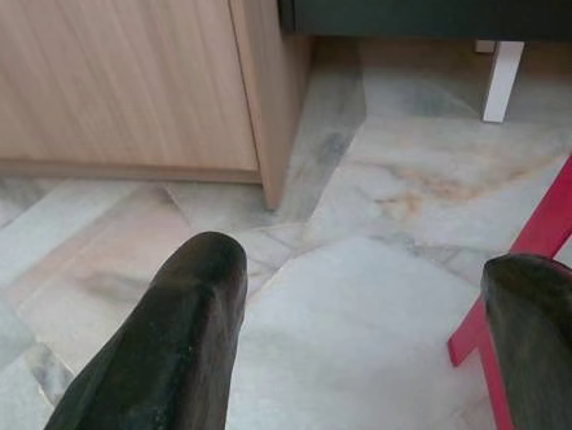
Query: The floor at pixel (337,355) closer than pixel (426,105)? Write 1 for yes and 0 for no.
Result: 1
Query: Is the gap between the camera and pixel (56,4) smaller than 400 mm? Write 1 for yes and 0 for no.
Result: 0
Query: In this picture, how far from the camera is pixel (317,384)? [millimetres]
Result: Depth: 665 mm.
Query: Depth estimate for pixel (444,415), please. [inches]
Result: Around 24.4 in.
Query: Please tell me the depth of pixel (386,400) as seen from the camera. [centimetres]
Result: It's 64.0 cm away.
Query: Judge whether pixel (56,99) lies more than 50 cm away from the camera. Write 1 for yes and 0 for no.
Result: 1
